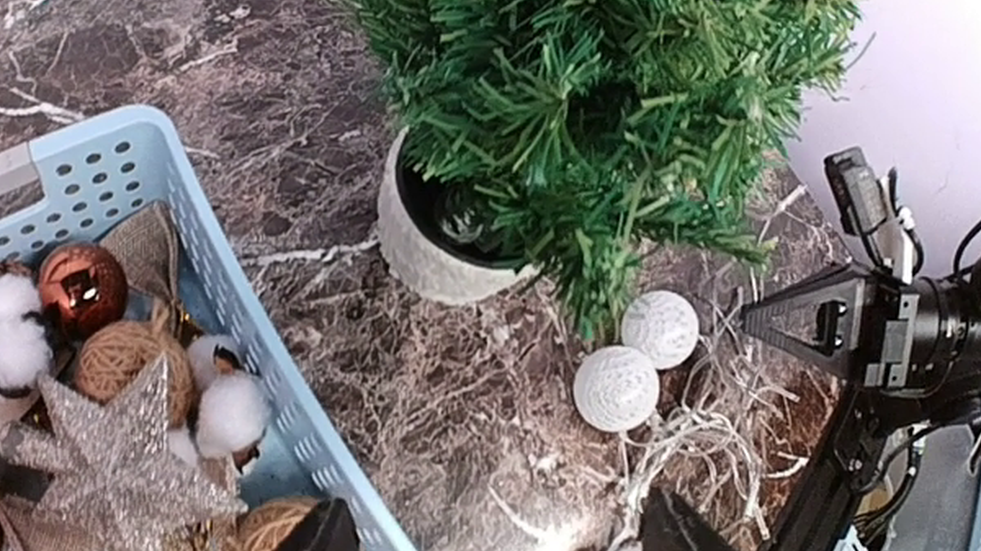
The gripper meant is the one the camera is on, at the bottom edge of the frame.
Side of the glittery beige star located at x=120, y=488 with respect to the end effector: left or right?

To center on the glittery beige star located at x=120, y=488, the arm must translate left.

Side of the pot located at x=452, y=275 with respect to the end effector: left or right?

To center on the pot located at x=452, y=275, the arm must translate left.

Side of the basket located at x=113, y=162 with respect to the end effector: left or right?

To center on the basket located at x=113, y=162, the arm must translate left.

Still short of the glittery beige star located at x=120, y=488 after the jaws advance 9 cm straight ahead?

Nope

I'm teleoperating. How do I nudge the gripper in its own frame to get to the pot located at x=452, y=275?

Using the gripper's own axes, the move from the fingertips to the pot located at x=452, y=275 is 2.0 cm left, 4.6 cm down and 18.0 cm forward.

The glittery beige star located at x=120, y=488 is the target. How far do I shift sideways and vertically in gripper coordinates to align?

To line the gripper up with the glittery beige star located at x=120, y=488 in its own frame, it should move 14.0 cm left and 6.8 cm down.

